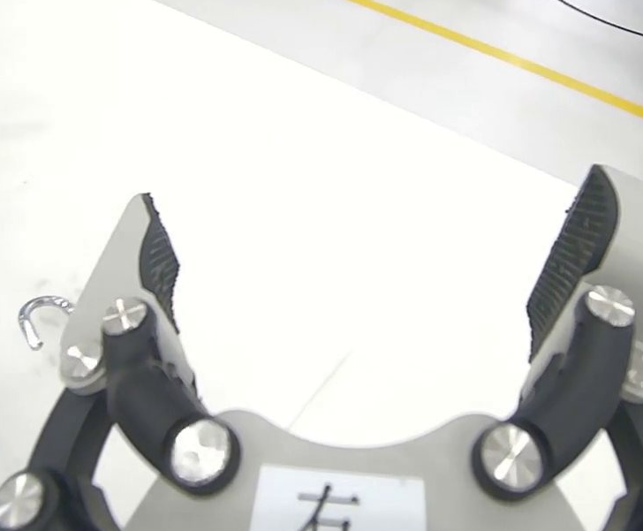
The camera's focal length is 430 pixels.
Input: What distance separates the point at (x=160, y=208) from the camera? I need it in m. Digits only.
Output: 0.377
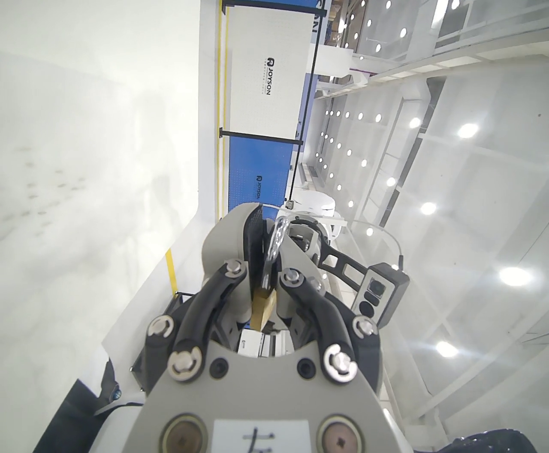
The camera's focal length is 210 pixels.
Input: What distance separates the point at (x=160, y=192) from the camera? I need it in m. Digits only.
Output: 0.391
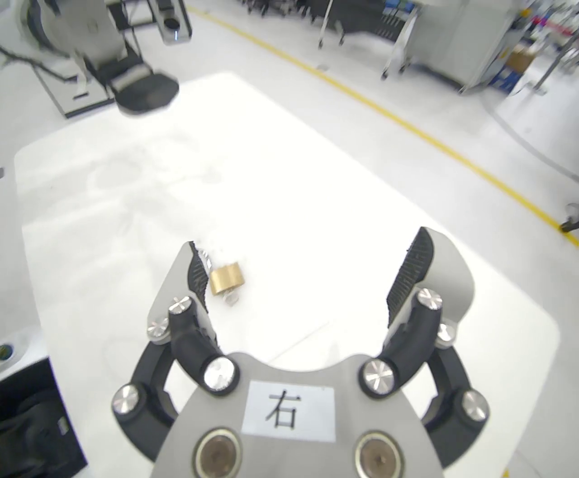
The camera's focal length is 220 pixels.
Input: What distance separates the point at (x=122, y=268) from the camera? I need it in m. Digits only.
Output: 0.324
